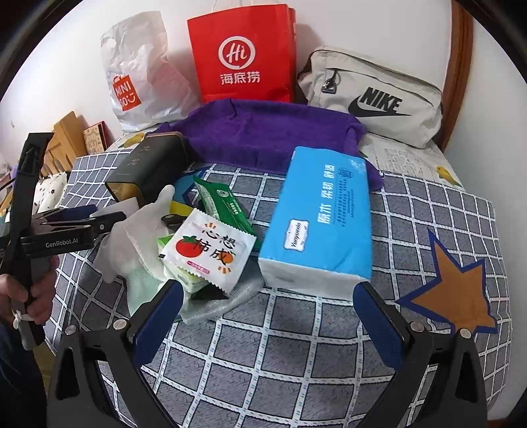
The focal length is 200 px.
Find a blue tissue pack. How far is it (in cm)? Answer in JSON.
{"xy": [315, 250], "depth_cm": 14.4}
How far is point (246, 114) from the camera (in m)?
0.410
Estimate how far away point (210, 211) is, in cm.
20.6
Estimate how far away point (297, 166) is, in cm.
20.7
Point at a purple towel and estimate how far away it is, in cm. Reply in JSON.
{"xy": [249, 134], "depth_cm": 35.3}
